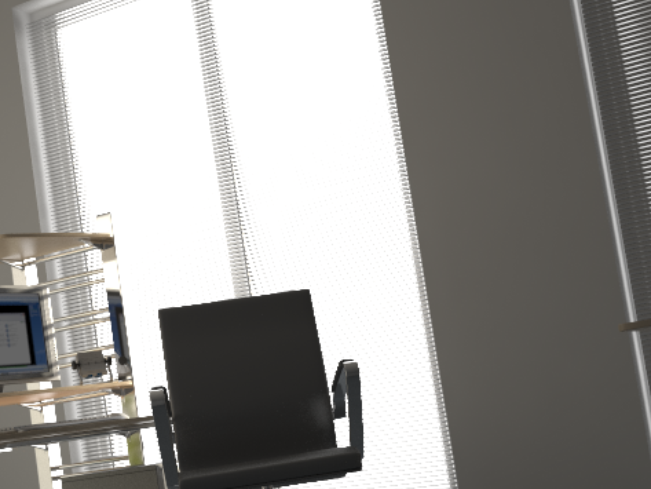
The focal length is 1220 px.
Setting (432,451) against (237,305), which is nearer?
(237,305)

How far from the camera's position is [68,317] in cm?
494

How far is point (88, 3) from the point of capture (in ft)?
20.2

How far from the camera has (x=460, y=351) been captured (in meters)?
5.03

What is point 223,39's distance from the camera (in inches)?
227

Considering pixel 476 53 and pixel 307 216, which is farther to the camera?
pixel 307 216

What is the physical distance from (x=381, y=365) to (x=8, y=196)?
2.18 meters

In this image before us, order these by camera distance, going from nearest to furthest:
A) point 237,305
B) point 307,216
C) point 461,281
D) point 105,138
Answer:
point 237,305 < point 461,281 < point 307,216 < point 105,138

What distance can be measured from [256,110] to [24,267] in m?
1.31

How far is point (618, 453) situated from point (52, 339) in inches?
88.3

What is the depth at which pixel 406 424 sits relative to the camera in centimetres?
532

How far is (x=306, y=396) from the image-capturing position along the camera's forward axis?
12.1ft

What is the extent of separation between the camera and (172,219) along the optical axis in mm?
5956

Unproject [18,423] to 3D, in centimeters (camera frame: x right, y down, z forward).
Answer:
(-155, 90, 611)

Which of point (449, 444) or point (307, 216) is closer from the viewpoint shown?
point (449, 444)

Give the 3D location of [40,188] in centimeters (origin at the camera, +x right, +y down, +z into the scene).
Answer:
(-144, -28, 617)

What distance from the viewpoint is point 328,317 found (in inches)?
218

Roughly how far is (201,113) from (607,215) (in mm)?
2102

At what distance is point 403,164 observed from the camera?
5.37m

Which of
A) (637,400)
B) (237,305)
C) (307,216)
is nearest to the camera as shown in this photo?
(237,305)

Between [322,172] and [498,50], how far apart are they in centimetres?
102

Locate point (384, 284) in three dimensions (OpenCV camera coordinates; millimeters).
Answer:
(255, 174, 5272)

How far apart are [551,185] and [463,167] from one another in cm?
39
